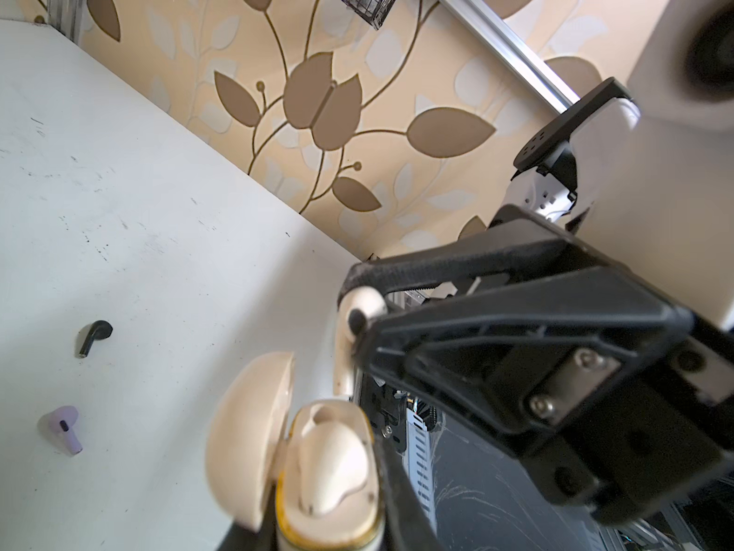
Looking at the lilac earbud and the lid, what sits nearer the lens is the lid.
The width across the lid works out to 0.6 inches.
